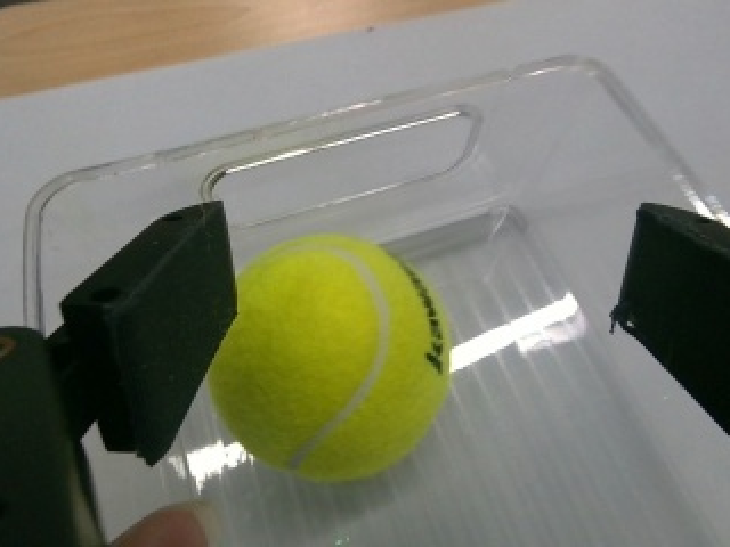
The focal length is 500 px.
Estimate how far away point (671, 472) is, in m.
0.164
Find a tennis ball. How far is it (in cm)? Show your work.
Position in the image: (331, 372)
Edges: (299, 475), (370, 244)
Span in pixels = sqrt((370 - 299)**2 + (475 - 244)**2) = 242 px
True span ~ 6.2 cm
Distance from the camera = focal length * true span / span in pixels = 500 * 6.2 / 242 = 12.8 cm
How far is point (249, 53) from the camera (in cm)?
24.7
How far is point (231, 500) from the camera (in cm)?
14.7
